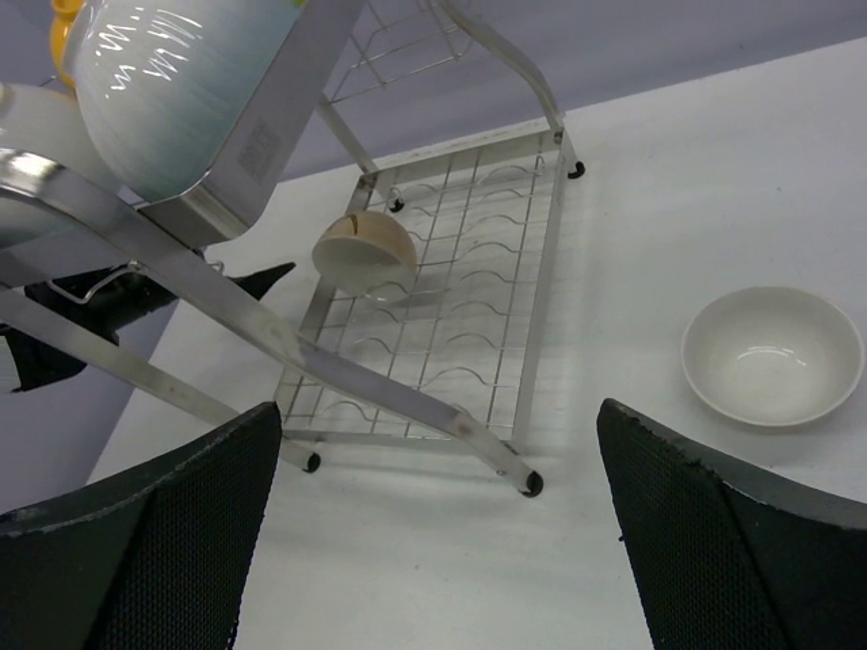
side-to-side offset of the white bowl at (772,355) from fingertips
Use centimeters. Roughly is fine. right: 27 centimeters
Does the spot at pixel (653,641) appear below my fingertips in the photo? yes
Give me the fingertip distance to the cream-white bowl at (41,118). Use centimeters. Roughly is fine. around 32 centimeters
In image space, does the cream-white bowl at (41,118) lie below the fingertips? no
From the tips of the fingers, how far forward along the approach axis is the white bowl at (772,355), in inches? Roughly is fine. around 7 inches
